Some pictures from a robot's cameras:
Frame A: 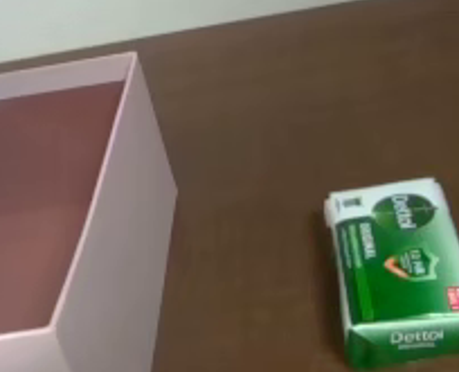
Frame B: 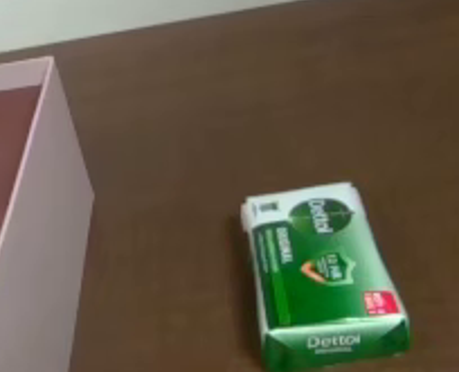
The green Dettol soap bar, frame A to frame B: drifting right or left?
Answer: Left
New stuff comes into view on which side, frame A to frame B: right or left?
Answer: Right
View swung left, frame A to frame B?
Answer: No
